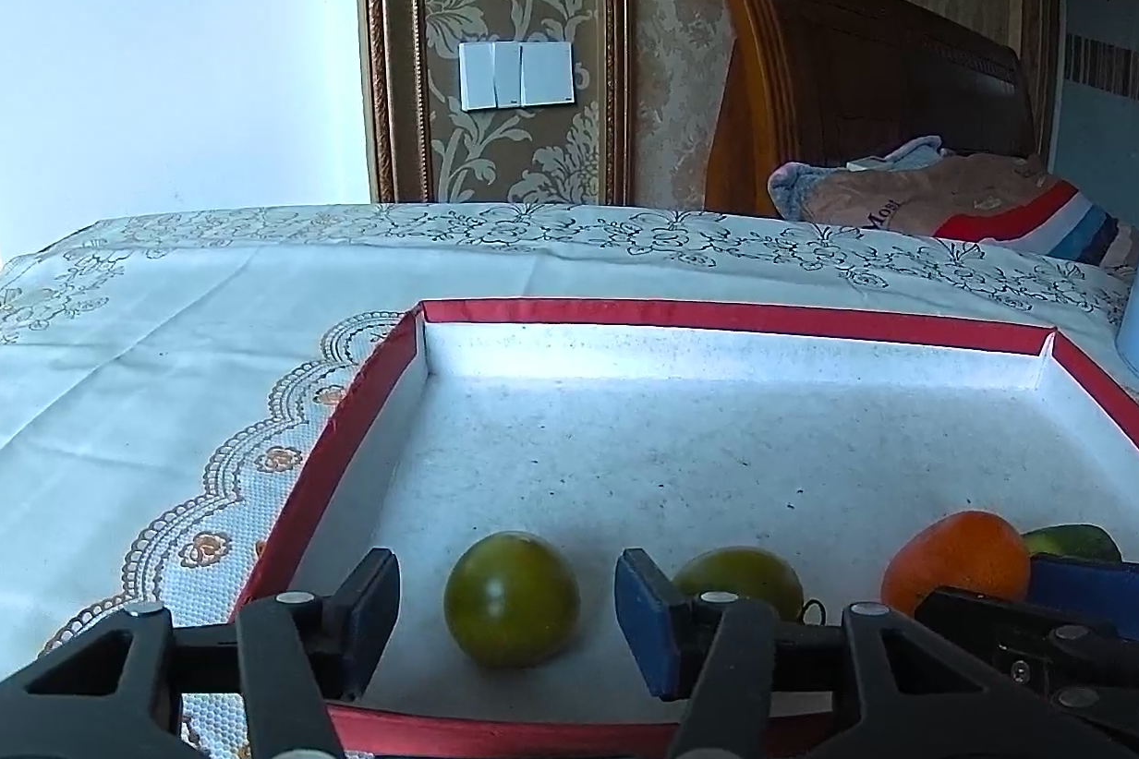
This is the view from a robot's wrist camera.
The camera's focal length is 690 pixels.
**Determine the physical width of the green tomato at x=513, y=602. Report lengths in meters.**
around 0.033 m

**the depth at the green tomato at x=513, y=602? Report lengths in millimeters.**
around 157 mm

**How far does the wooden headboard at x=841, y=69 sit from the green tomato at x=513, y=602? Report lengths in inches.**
around 53.6 in

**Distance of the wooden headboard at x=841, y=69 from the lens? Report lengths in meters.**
around 1.131 m

